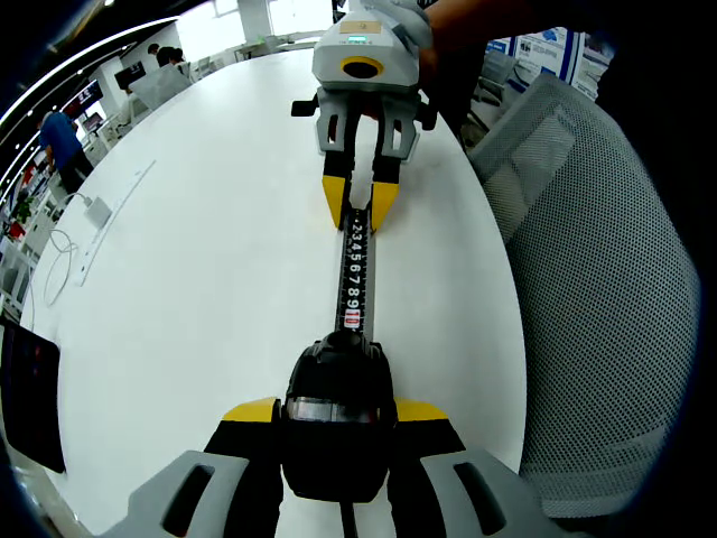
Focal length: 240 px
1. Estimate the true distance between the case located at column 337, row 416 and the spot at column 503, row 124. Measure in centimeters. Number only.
37.0
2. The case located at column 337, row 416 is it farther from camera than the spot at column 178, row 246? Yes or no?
no
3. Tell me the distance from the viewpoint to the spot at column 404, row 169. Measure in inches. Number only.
10.1
